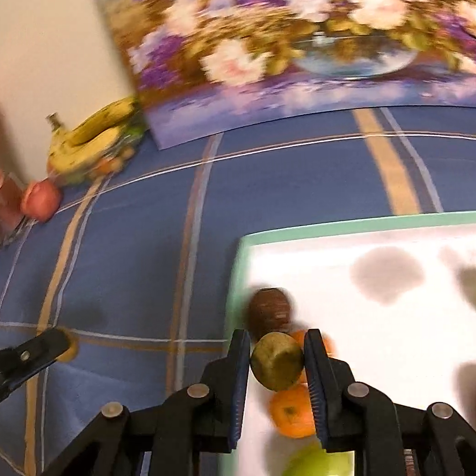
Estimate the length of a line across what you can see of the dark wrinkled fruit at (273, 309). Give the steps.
True span ~ 3.2 cm
Edges: (246, 318), (290, 305)
Span in the image = sqrt((290 - 246)**2 + (318 - 305)**2) = 46 px
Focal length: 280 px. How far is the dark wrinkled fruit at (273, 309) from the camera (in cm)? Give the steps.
Distance = focal length * true span / span in the image = 280 * 3.2 / 46 = 19.5 cm
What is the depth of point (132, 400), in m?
0.205
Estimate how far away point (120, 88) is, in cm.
36.5
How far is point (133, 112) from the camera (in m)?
0.356
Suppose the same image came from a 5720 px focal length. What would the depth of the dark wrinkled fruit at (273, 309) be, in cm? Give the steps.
Distance = focal length * true span / span in the image = 5720 * 3.2 / 46 = 397.9 cm
